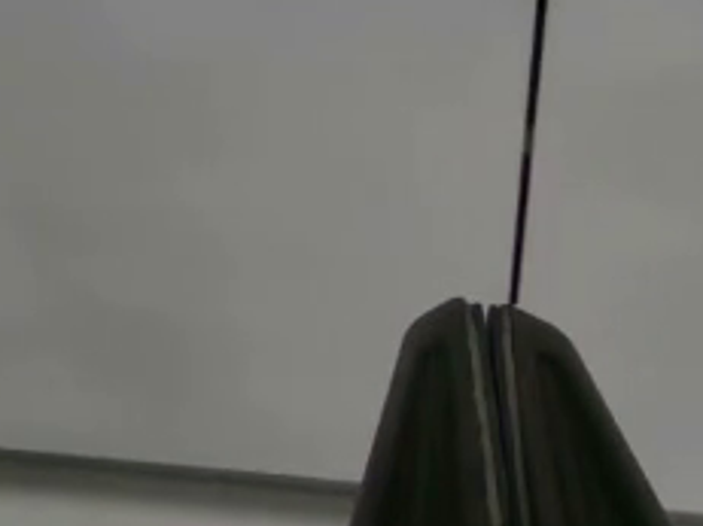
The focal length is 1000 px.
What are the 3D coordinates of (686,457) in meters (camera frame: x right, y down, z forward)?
(0.232, 0.135, 0.668)

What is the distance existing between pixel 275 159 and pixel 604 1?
6.78 inches

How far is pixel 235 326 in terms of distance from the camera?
0.61 meters

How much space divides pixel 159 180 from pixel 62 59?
80mm

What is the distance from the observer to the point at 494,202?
49.5cm

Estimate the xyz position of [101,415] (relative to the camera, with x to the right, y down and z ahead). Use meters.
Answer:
(-0.179, 0.111, 0.720)

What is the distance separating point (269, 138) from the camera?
18.89 inches

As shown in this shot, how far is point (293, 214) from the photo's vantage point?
0.52 metres

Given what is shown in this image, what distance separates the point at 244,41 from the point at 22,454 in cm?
52.5

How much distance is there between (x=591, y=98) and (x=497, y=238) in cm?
10.4

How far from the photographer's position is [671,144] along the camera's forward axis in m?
0.45

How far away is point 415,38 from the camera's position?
16.68 inches

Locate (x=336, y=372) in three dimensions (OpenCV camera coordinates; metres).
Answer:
(-0.009, 0.071, 0.639)

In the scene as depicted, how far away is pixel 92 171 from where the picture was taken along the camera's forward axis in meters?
0.51

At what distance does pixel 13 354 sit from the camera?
66.2cm

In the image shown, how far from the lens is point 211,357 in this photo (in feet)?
2.09
